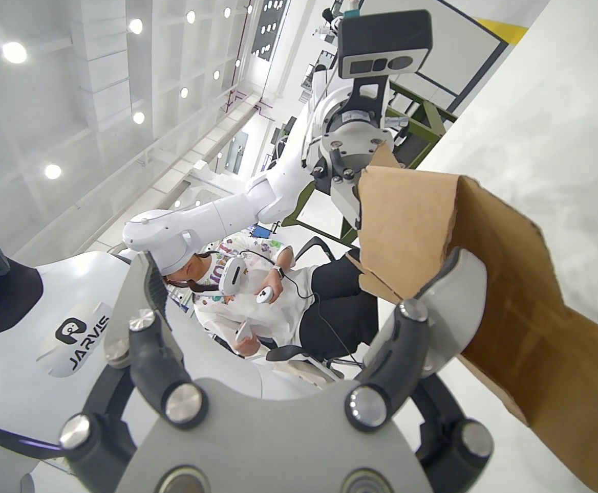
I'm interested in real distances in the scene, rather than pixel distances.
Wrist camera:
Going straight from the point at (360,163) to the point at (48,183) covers 531.6 centimeters.
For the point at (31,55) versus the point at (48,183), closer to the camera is the point at (31,55).
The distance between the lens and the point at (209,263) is 100.5 centimeters.
